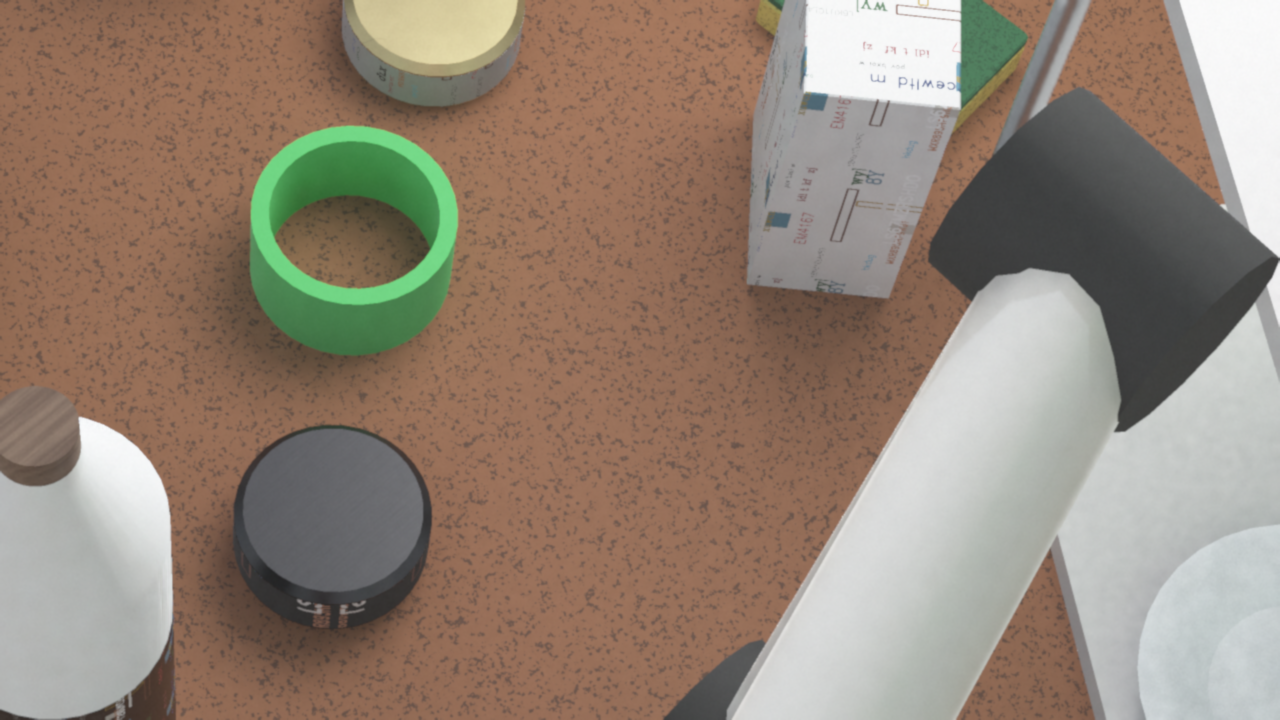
i need the depth for the can at x=331, y=526 -> 138 cm
i need the depth for the point at x=955, y=296 -> 151 cm
i need the depth for the box at x=849, y=140 -> 138 cm
i need the depth for the point at x=294, y=292 -> 142 cm
i need the depth for the point at x=1096, y=522 -> 144 cm
i need the depth for the point at x=1233, y=558 -> 143 cm
depth of the point at x=1201, y=171 -> 156 cm
I want to know how far the point at x=1041, y=290 is from the camera. -> 92 cm
